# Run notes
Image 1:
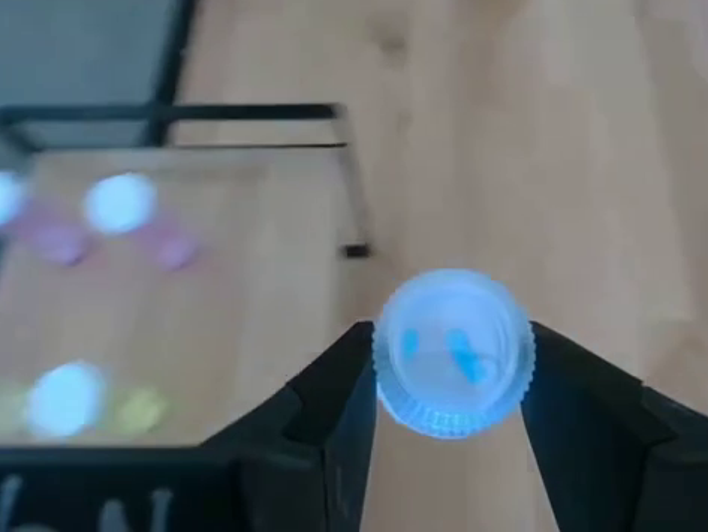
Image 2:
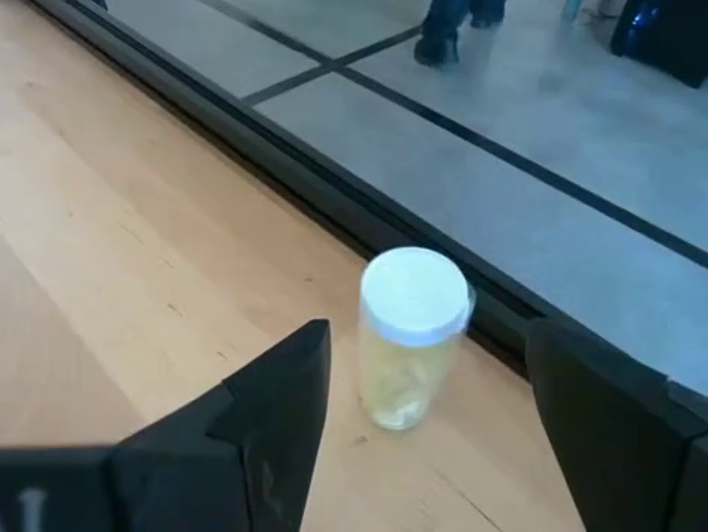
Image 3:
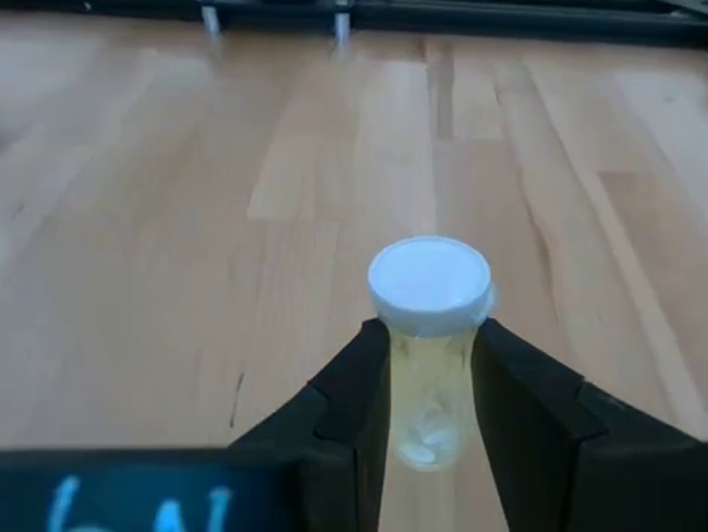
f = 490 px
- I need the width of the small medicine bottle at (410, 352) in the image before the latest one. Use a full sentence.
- From the image, the width of the small medicine bottle at (410, 352) in the image before the latest one is estimated at 3 centimetres.
